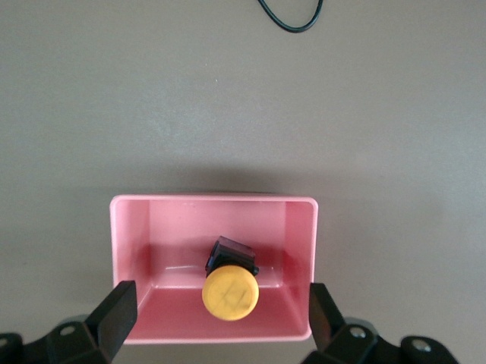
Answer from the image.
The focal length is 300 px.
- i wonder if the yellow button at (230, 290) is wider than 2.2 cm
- yes
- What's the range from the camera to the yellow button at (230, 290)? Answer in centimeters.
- 20.1 cm
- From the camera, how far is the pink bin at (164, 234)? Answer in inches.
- 10.9 in
